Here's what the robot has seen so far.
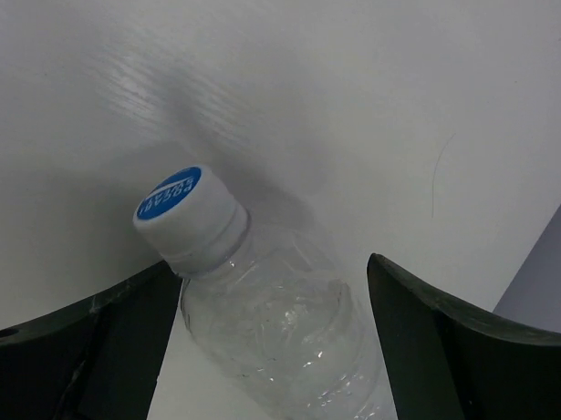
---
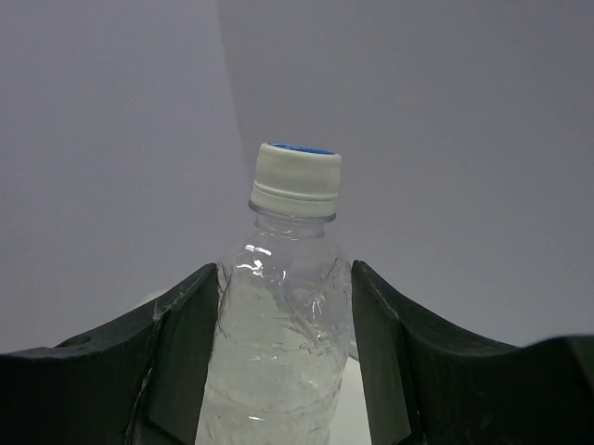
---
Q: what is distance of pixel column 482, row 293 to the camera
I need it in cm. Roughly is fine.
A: 51
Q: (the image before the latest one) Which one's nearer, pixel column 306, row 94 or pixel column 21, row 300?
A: pixel column 21, row 300
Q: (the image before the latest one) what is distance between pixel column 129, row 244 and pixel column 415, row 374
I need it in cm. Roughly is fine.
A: 11
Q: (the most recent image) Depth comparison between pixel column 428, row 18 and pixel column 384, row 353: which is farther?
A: pixel column 428, row 18
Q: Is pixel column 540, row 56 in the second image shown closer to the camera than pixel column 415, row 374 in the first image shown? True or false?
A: false
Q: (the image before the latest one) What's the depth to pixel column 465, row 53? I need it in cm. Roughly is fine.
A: 20
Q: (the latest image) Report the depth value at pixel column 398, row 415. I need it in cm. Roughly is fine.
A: 8
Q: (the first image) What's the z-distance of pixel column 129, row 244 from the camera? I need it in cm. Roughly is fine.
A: 14
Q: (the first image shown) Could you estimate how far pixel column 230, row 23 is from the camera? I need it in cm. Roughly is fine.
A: 13
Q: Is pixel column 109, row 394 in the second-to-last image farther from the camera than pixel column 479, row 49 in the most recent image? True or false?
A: false
